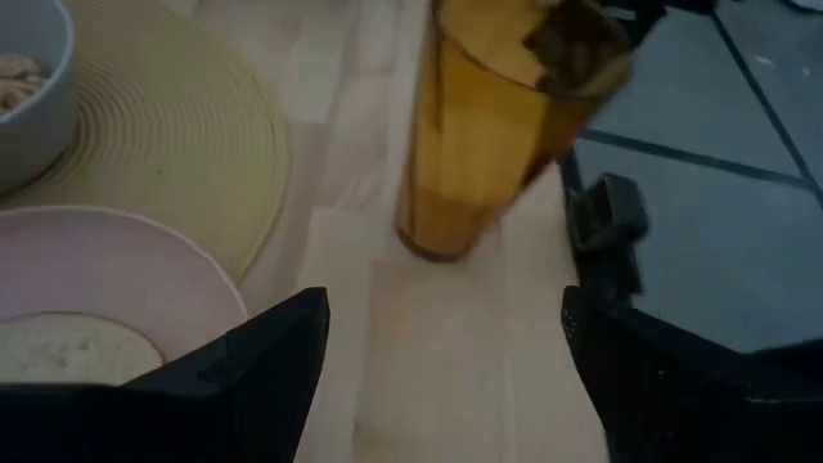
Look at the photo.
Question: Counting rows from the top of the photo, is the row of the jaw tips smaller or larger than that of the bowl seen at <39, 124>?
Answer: Larger.

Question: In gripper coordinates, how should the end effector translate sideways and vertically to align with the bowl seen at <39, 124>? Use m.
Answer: 0.208 m to the left; 0.036 m up.

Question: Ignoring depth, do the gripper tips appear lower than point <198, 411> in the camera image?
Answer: No.

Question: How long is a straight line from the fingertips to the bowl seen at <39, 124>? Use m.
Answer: 0.246 m.

